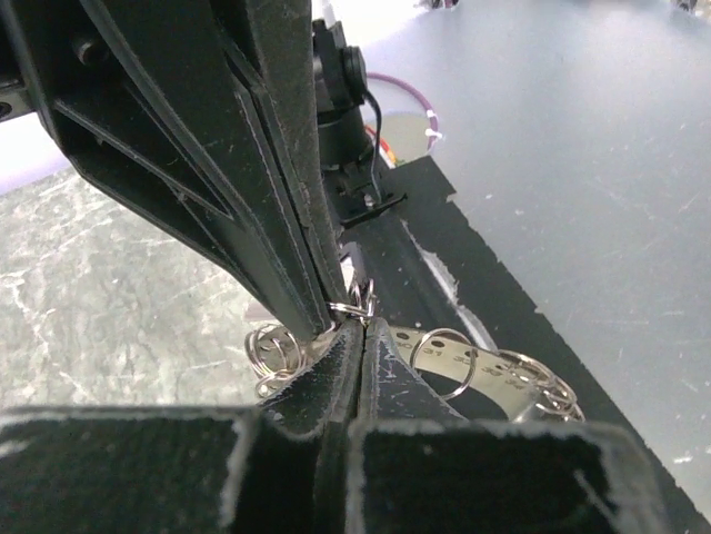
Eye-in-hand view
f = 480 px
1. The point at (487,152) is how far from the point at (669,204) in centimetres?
The distance is about 17.1 centimeters.
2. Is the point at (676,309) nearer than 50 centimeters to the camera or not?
yep
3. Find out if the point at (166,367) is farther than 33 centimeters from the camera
yep
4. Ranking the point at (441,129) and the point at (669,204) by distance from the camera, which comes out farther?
The point at (441,129) is the farther one.
